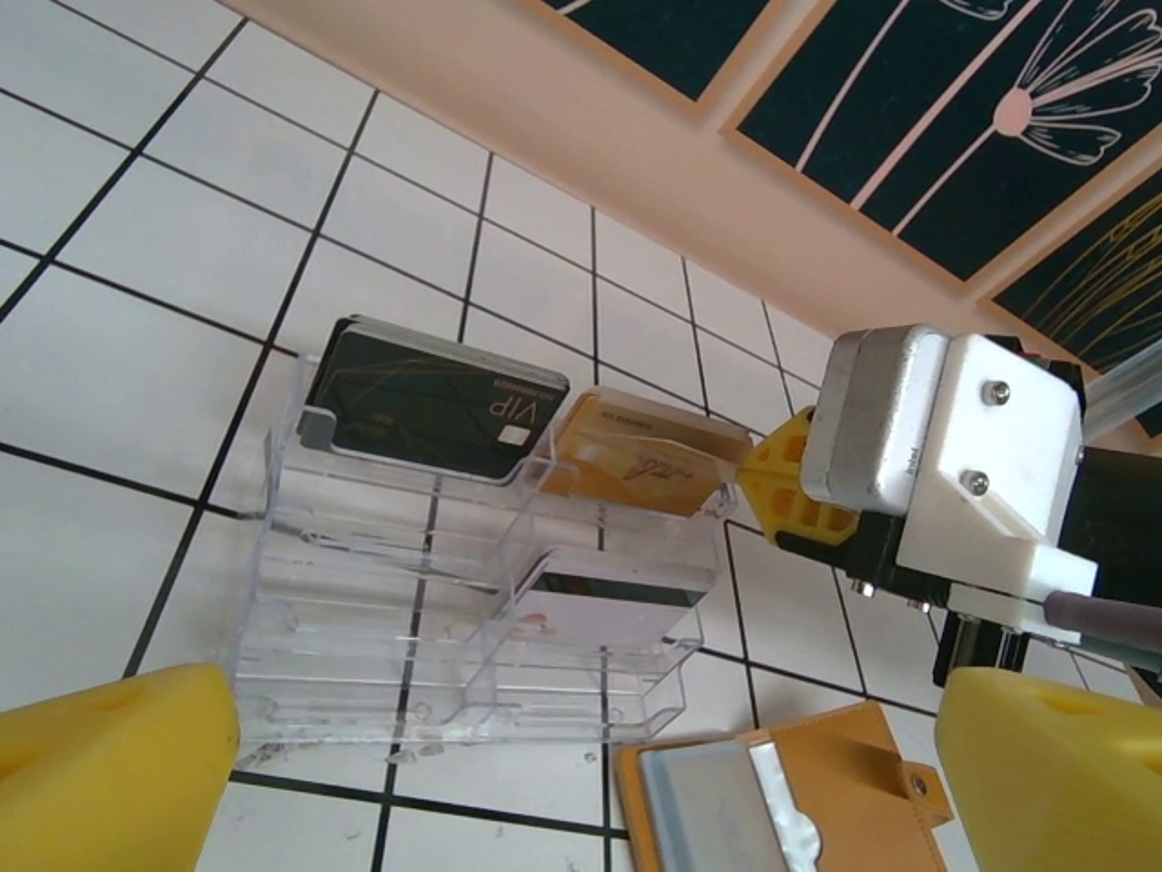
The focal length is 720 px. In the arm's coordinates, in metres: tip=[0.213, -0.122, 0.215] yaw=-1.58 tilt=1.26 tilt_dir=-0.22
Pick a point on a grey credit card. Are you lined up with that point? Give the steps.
Grey credit card: at (727, 807)
Going straight down, the gripper lands: below the image
Gap right in the image ≈ 0.202 m
Gap up in the image ≈ 0.059 m
Image right, in the arm's axes = (cos(yaw), sin(yaw)) = (cos(-1.58), sin(-1.58)) = (-0.009, -1.000)
Image up, in the arm's axes = (-sin(yaw), cos(yaw)) = (1.000, -0.009)
Move = gap right · image right + gap up · image up = 0.202 · (-0.009, -1.000) + 0.059 · (1.000, -0.009) = (0.057, -0.203) m
Goal = tip + move = (0.213, -0.122) + (0.057, -0.203) = (0.270, -0.325) m
Distance to move = √(0.057² + (-0.203)²) = 0.211 m
Lined up (within 0.02 m)? 0.211 ≥ 0.02, so no
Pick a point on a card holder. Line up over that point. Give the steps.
Card holder: at (827, 772)
Going straight down, the gripper lands: below the image
Gap right in the image ≈ 0.259 m
Gap up in the image ≈ 0.080 m
Image right, in the arm's axes = (cos(yaw), sin(yaw)) = (cos(-1.58), sin(-1.58)) = (-0.009, -1.000)
Image up, in the arm's axes = (-sin(yaw), cos(yaw)) = (1.000, -0.009)
Move = gap right · image right + gap up · image up = 0.259 · (-0.009, -1.000) + 0.080 · (1.000, -0.009) = (0.078, -0.260) m
Goal = tip + move = (0.213, -0.122) + (0.078, -0.260) = (0.291, -0.382) m
Distance to move = √(0.078² + (-0.260)²) = 0.271 m
Already lined up (within 0.02 m)? 0.271 ≥ 0.02, so no
